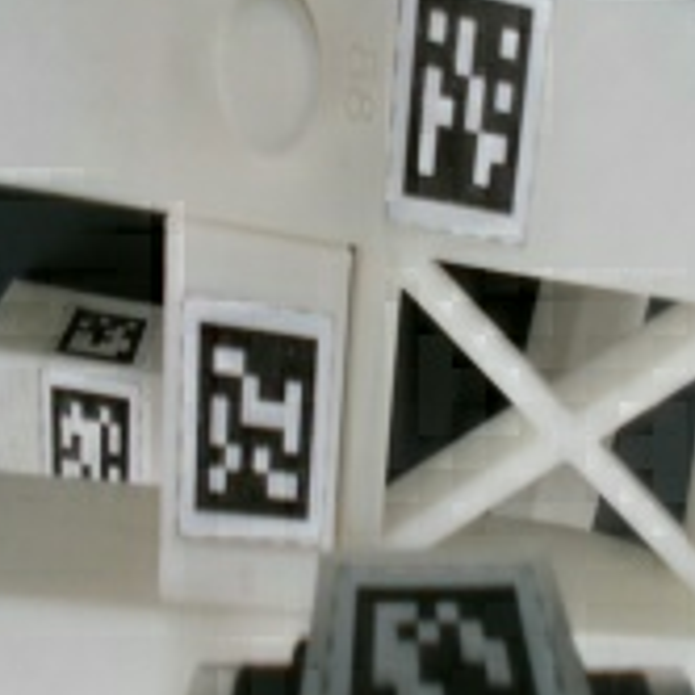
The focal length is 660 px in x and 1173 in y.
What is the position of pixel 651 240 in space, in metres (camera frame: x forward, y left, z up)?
(0.121, -0.057, 0.011)

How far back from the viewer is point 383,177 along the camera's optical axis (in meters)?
0.114

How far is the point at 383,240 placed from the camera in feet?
0.379

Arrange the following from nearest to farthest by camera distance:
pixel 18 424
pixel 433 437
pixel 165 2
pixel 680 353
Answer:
pixel 165 2
pixel 680 353
pixel 18 424
pixel 433 437

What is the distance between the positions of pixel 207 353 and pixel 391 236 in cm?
3.4

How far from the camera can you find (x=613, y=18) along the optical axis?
11.3cm

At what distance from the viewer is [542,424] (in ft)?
0.439

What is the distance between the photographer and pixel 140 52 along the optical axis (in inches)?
4.18

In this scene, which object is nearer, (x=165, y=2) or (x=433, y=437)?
(x=165, y=2)

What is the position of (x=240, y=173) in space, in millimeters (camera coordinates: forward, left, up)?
(111, 18, 16)

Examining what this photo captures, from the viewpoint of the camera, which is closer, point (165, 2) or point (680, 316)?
point (165, 2)

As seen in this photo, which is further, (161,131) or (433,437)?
(433,437)

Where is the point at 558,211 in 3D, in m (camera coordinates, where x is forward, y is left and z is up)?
(0.118, -0.038, 0.014)

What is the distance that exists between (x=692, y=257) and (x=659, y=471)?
5.03 inches

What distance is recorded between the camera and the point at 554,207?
0.118 metres

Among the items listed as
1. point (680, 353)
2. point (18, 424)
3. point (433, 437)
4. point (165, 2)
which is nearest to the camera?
point (165, 2)

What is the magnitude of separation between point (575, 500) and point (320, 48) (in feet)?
0.427

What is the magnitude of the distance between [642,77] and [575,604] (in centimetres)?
5.8

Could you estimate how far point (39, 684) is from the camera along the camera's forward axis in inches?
4.77

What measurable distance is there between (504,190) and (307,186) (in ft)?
0.114

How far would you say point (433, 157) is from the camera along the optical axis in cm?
11.4

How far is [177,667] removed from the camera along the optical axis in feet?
0.403
